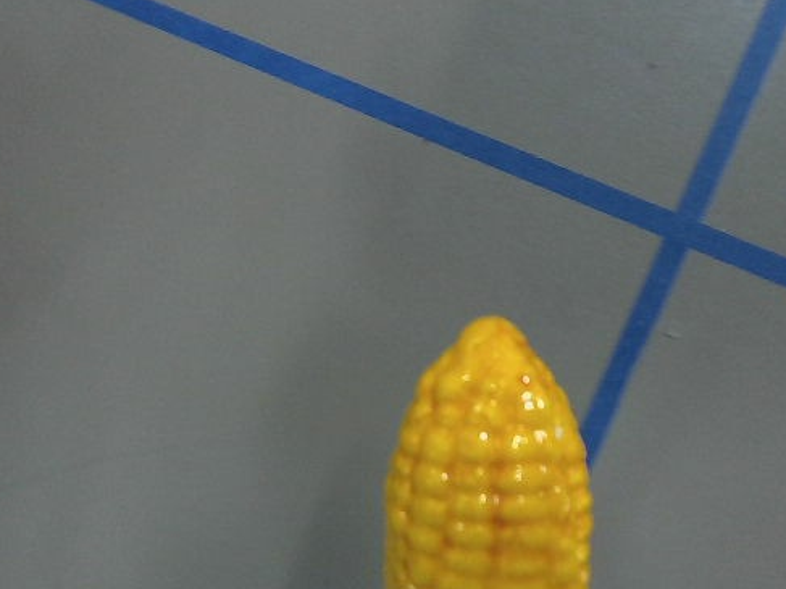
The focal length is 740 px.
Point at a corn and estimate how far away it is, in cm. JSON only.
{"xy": [486, 489], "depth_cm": 13.8}
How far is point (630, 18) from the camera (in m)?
0.281
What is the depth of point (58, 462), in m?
0.333
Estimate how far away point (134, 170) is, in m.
0.320
